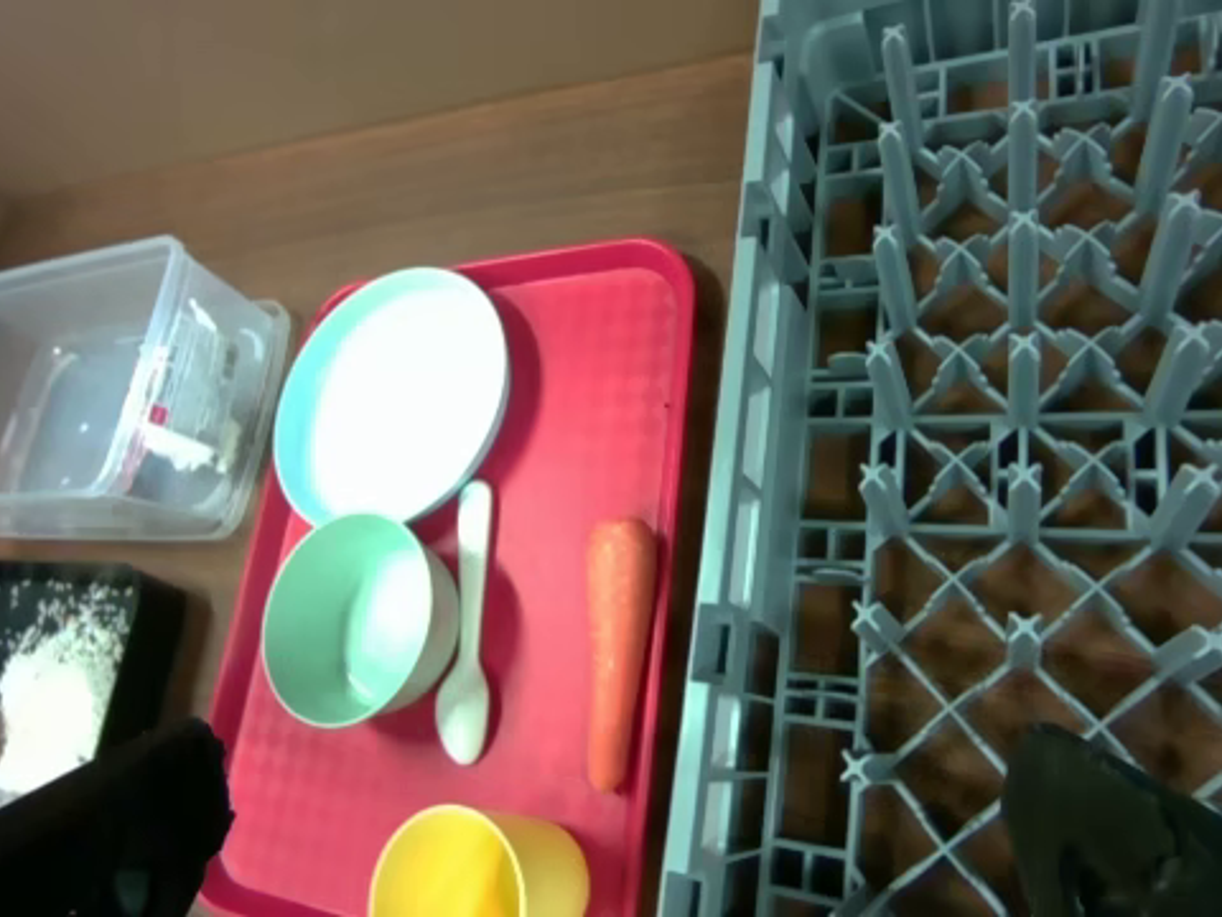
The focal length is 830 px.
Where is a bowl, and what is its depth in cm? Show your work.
Pixel: (362, 589)
Endpoints: (360, 515), (360, 722)
Apparent size = 722 − 515 = 207 px
True size ≈ 11.7 cm
Depth = focal length × true size / apparent size = 830 × 11.7 / 207 = 46.9 cm
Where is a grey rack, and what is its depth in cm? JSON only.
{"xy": [1070, 505], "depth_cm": 35.0}
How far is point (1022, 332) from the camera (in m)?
0.378
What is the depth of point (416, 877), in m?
0.360
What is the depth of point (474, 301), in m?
0.519
